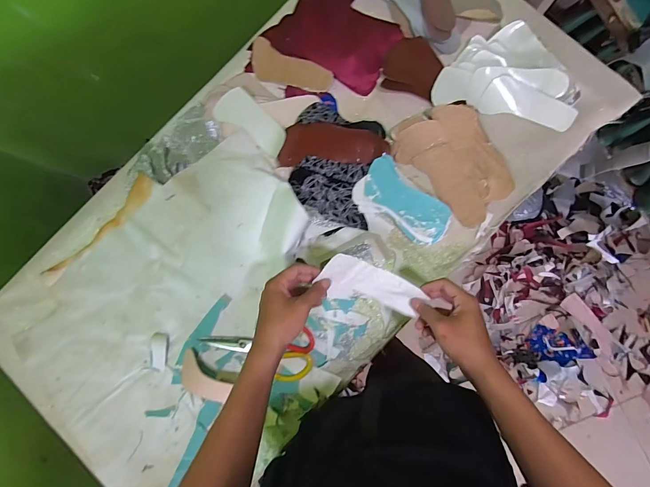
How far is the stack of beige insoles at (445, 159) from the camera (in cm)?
61.4
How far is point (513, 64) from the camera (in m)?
0.598
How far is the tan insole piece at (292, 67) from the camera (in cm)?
66.0
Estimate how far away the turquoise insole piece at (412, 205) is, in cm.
61.7
